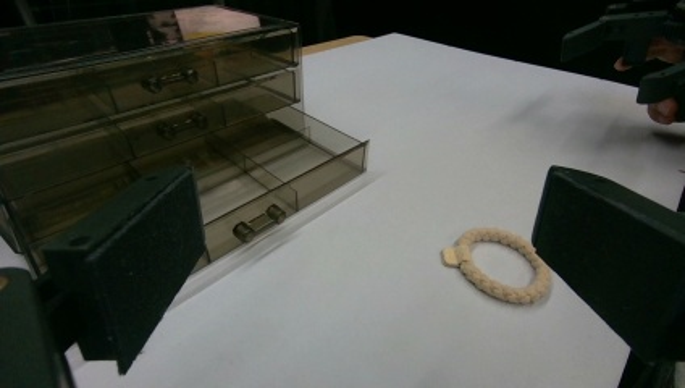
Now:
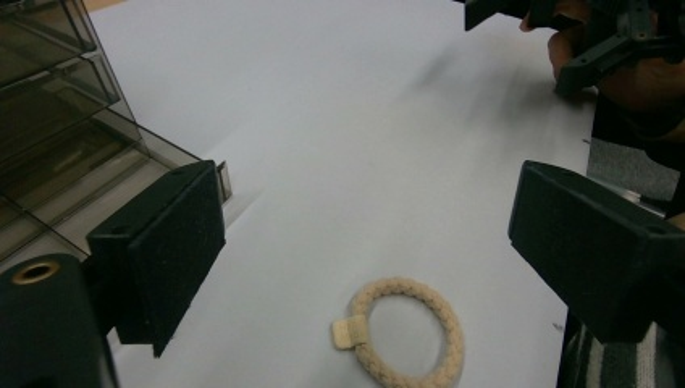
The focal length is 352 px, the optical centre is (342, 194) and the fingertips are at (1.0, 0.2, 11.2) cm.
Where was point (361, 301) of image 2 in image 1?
[466, 237]
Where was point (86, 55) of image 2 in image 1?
[289, 69]
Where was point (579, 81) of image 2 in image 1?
[658, 91]
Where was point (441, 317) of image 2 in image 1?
[531, 259]
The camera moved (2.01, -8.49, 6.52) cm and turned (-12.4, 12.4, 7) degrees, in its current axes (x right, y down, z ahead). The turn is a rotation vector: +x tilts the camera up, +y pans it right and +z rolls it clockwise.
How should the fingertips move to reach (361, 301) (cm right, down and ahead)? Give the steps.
In image 1: (466, 237)
Lens distortion: small
Corrected for the turn = (466, 237) rotated by (12.4, -12.4, -7) degrees = (385, 150)
Parallax in y = 150 - 301 = -151 px
Pixels from centre = 150 - 194 = -44 px
Depth = (focal length × move down - pixels from centre × move ahead) / parallax = (352 × (-8.49) - (-44) × 6.52) / (-151) = (-2988.48 - (-286.88)) / (-151) = -2701.6 / (-151) = 17.9 cm
Right of the camera = (x - centre x) × depth / focal length = (361 - 342) × 17.9 / 352 = 1.0 cm
Down from the camera = (y - centre y) × depth / focal length = (301 - 194) × 17.9 / 352 = 5.4 cm
Offset = (right, down, depth) - fingertips = (1.0, 5.4, 17.9) - (1.0, 0.2, 11.2) = (0.0, 5.2, 6.7) cm
Between the fingers? no
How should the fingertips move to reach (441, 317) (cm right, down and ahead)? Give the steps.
In image 1: (531, 259)
Lens distortion: small
Corrected for the turn = (531, 259) rotated by (12.4, -12.4, -7) degrees = (442, 163)
Parallax in y = 163 - 317 = -154 px
Pixels from centre = 163 - 194 = -31 px
Depth = (focal length × move down - pixels from centre × move ahead) / parallax = (352 × (-8.49) - (-31) × 6.52) / (-154) = (-2988.48 - (-202.12)) / (-154) = -2786.36 / (-154) = 18.1 cm
Right of the camera = (x - centre x) × depth / focal length = (441 - 342) × 18.1 / 352 = 5.1 cm
Down from the camera = (y - centre y) × depth / focal length = (317 - 194) × 18.1 / 352 = 6.3 cm
Offset = (right, down, depth) - fingertips = (5.1, 6.3, 18.1) - (1.0, 0.2, 11.2) = (4.1, 6.1, 6.9) cm
Between the fingers? no
